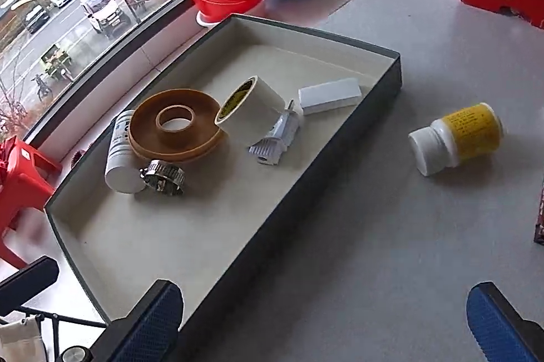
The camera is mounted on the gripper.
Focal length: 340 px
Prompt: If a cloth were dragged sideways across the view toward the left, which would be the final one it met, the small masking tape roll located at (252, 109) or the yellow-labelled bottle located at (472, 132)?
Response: The small masking tape roll.

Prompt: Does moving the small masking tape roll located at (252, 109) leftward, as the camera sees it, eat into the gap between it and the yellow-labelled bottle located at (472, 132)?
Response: No.

